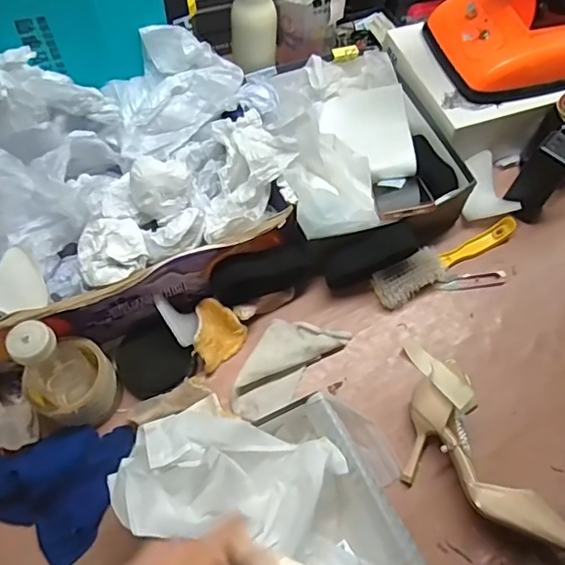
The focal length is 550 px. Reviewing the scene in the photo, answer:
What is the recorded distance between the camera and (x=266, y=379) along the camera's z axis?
0.693 meters

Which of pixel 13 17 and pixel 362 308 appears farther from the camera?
pixel 362 308

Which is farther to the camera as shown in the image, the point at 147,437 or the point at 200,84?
the point at 200,84

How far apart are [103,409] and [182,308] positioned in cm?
14.8

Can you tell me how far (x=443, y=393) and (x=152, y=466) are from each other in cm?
32.0

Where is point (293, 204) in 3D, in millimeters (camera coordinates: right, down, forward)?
(13, -92, 643)

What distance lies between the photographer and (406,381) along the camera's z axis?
2.258ft

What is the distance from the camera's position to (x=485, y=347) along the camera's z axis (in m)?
0.722

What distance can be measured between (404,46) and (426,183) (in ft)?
0.756

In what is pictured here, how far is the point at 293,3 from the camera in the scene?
784 mm

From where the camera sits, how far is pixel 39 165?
665 millimetres

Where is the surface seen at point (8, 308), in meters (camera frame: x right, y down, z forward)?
(-0.300, 0.029, 0.612)

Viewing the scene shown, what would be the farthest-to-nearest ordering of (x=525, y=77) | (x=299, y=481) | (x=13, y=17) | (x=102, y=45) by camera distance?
(x=525, y=77), (x=102, y=45), (x=13, y=17), (x=299, y=481)

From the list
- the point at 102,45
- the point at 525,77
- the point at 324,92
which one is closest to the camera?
the point at 102,45

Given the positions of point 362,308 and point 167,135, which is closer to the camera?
point 167,135

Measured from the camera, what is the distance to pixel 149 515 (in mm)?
469

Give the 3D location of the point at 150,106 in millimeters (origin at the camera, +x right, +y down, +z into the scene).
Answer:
(-156, -210, 654)

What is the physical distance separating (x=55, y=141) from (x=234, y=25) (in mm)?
315

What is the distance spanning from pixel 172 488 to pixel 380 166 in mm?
549

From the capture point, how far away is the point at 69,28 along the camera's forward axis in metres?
0.640

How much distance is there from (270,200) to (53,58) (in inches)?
12.07

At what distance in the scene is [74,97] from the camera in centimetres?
64.7

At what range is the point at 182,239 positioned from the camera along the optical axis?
0.604m
